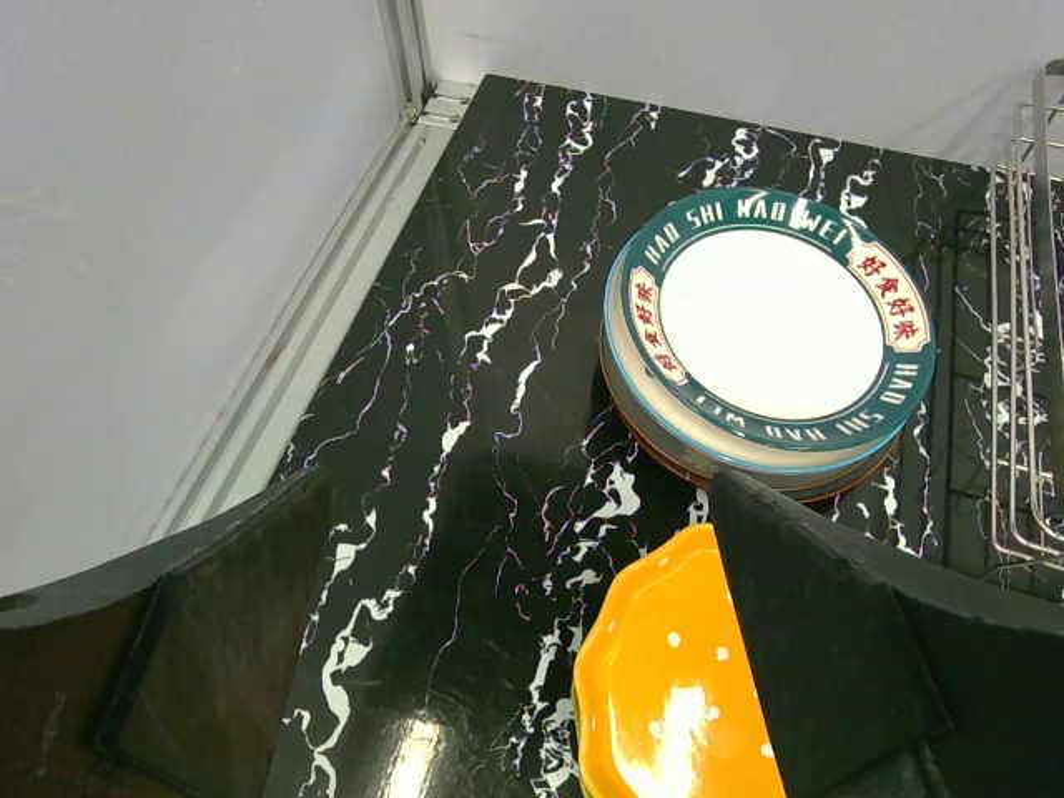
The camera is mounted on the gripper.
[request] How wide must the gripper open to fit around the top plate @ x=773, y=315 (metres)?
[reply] about 0.200 metres
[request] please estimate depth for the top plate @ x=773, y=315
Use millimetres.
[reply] about 424 millimetres
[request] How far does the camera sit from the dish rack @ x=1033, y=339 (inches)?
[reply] about 19.8 inches
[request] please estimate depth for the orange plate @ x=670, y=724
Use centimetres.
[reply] about 33.4 centimetres
